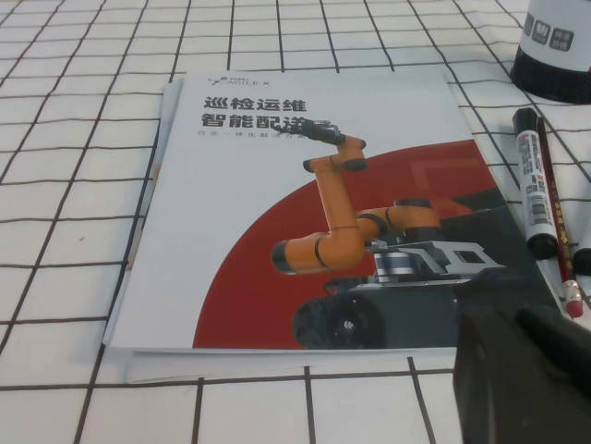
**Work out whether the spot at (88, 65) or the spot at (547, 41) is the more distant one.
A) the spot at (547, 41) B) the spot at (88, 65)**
B) the spot at (88, 65)

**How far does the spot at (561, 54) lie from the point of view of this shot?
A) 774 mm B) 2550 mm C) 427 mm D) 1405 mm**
C) 427 mm

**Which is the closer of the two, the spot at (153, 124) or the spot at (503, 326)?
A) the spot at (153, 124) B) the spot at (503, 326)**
B) the spot at (503, 326)

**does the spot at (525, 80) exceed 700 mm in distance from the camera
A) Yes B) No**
B) No

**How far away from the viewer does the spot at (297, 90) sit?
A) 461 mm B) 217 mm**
A) 461 mm

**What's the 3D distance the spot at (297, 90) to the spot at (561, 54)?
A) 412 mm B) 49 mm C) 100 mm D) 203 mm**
D) 203 mm

